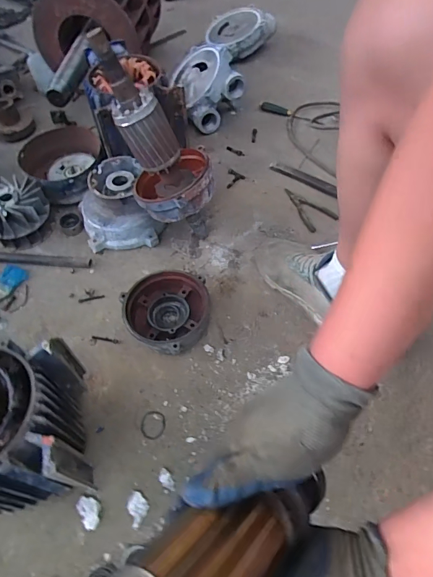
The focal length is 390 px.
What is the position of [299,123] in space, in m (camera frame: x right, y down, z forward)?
(0.222, -0.443, 1.055)

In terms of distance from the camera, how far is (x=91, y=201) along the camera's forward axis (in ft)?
2.742

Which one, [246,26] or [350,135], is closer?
[350,135]

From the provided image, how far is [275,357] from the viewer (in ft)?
2.333

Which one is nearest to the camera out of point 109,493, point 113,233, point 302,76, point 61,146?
point 109,493

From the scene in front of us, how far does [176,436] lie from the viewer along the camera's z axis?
2.105 feet

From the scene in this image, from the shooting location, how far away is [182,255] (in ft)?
2.785

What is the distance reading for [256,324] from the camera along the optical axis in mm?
755

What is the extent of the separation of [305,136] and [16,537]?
1.023 metres

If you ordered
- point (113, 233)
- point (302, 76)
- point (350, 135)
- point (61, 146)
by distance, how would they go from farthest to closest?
point (302, 76) > point (61, 146) > point (113, 233) > point (350, 135)

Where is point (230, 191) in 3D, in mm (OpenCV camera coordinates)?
(33, -233, 944)

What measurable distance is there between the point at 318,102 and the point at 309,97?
0.038m

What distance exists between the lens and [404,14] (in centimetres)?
30.6

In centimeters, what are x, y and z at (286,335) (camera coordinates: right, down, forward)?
(13.0, 8.7, 73.5)

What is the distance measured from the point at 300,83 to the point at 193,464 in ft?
3.508

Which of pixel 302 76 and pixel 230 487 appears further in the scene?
pixel 302 76

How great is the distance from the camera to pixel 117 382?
695 millimetres

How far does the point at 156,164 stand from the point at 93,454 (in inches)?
19.63

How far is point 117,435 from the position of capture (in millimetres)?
641

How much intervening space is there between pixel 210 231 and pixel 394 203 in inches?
25.31

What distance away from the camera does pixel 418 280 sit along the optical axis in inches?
10.07

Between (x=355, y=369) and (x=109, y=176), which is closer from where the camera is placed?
(x=355, y=369)

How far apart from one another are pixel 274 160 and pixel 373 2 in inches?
26.27
